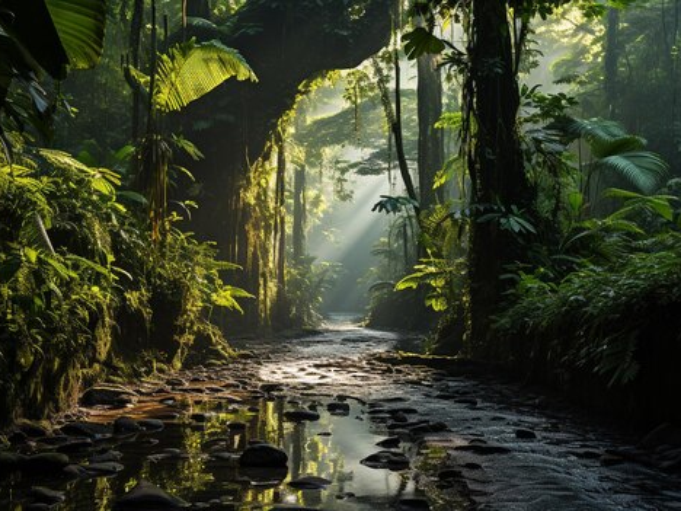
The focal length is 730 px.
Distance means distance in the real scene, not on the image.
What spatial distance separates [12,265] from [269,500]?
228cm

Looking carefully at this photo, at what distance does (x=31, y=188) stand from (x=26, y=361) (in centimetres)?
141

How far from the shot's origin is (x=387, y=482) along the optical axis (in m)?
3.31

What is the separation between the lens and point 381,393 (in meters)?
6.60

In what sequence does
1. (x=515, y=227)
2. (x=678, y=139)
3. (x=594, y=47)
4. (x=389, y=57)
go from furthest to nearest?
1. (x=594, y=47)
2. (x=678, y=139)
3. (x=389, y=57)
4. (x=515, y=227)

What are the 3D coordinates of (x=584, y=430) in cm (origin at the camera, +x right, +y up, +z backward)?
(158, -113, -465)

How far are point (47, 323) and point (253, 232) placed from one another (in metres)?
11.1

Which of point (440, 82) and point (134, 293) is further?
point (440, 82)

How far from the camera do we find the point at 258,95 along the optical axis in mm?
15653

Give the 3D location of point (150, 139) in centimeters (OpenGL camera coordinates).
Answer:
(-220, 135, -853)

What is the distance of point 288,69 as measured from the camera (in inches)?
616

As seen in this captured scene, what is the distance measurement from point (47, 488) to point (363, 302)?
153ft

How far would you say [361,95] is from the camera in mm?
16588

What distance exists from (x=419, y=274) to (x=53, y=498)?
8554 millimetres

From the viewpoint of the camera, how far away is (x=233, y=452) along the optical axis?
401 cm

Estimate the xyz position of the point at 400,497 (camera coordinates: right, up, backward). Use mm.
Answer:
(254, -1013, -3043)

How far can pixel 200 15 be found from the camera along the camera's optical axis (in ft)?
51.6

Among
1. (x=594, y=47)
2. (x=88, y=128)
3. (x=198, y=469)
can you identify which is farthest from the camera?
(x=594, y=47)

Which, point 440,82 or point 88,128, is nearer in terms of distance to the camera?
point 88,128

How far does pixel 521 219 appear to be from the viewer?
8383 millimetres

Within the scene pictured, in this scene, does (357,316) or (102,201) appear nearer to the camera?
(102,201)

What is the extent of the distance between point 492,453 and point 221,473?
4.81ft

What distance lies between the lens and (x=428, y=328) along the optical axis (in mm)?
19981
